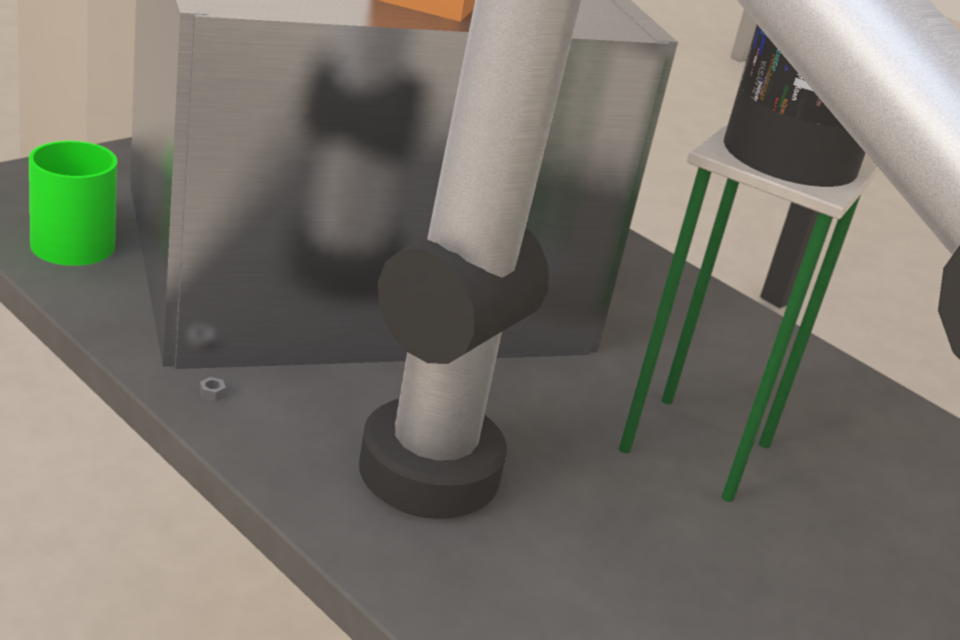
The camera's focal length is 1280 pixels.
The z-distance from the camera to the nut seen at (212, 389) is 892 mm.
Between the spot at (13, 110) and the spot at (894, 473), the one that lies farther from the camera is the spot at (13, 110).
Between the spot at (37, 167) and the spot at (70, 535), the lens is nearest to the spot at (37, 167).
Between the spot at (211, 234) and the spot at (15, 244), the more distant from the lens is the spot at (15, 244).
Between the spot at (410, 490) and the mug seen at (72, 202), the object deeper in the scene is the mug seen at (72, 202).
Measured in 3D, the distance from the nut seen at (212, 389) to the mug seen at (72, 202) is 209 mm.
